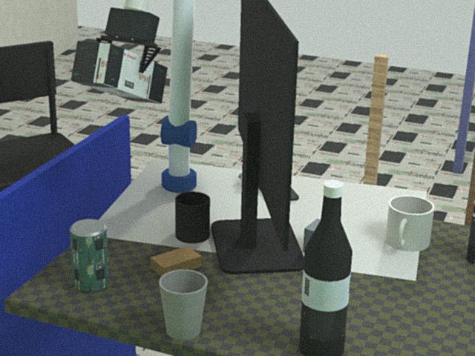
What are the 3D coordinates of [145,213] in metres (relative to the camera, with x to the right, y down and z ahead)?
(-0.202, 0.079, 1.927)

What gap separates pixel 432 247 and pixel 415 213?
0.081 metres

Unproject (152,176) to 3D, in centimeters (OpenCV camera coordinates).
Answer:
(-20.3, -0.3, 211.2)

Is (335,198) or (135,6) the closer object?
(335,198)

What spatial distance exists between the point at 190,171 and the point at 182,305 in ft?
2.123

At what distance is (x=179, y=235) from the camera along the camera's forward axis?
181.0cm

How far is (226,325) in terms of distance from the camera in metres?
1.533

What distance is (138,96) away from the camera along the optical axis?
161.4 centimetres

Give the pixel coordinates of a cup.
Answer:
(183,305)

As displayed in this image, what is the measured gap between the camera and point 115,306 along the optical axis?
1.581m

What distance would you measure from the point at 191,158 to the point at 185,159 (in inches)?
104.53

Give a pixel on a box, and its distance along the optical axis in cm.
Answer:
(176,260), 169.0 cm

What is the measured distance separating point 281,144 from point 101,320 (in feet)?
1.446

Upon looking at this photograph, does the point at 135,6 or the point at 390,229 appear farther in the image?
the point at 390,229

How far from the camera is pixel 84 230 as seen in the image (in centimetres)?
158.5

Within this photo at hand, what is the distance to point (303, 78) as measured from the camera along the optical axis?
237.07 inches

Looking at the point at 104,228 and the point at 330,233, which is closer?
the point at 330,233

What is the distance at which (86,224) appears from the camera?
1607 millimetres

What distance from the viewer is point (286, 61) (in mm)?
1399
